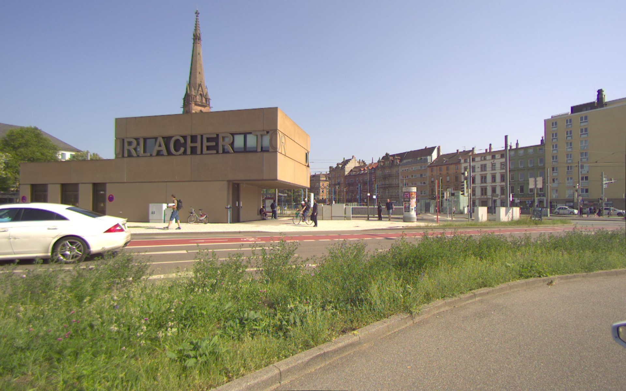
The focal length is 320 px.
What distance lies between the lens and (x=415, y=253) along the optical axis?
19.4 feet

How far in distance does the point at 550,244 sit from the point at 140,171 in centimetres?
2435

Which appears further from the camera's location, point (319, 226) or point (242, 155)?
point (242, 155)

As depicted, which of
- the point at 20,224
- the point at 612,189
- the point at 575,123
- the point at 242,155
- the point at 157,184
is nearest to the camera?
the point at 20,224

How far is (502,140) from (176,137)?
1032 inches

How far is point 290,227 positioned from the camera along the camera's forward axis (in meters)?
18.7

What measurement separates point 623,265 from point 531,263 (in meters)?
2.80

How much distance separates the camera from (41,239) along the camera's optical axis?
748cm

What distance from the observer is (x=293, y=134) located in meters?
25.4

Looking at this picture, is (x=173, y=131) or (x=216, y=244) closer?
(x=216, y=244)

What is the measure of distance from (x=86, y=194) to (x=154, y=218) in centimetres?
662

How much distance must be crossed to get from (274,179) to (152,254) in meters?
14.0

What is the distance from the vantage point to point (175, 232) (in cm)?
1550

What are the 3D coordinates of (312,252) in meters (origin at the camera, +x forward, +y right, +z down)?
(9.60, -0.10, 1.56)

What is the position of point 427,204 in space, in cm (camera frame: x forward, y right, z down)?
(6955, 2424, 132)

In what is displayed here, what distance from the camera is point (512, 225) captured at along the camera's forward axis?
20.1 metres

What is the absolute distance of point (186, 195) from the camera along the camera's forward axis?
2259cm

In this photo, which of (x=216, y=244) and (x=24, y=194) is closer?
(x=216, y=244)

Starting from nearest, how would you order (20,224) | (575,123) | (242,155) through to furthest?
(20,224) → (242,155) → (575,123)

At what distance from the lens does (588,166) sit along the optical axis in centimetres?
7372

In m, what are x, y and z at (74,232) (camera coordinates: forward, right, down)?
(7.75, -5.81, 0.81)

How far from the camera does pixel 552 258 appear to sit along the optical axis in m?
6.58

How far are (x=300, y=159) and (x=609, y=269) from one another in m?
22.5
